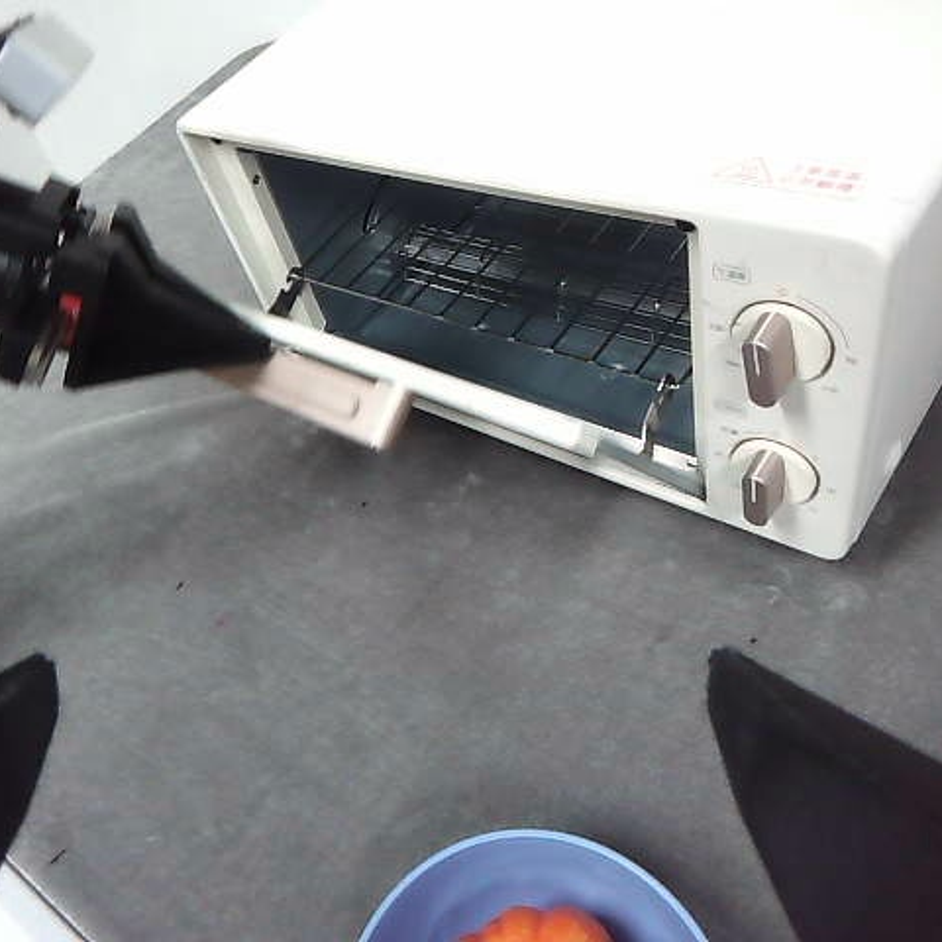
Input: The blue bowl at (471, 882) — how much sideways and how much up or down to line up (inches)? Just the number. Use signs: + is left and down.
Output: -1.4, 7.9
Input: What is the depth gap between the gripper fingertips and the blue bowl, along the approach direction only (inches)? Just the number.
Output: 6.2
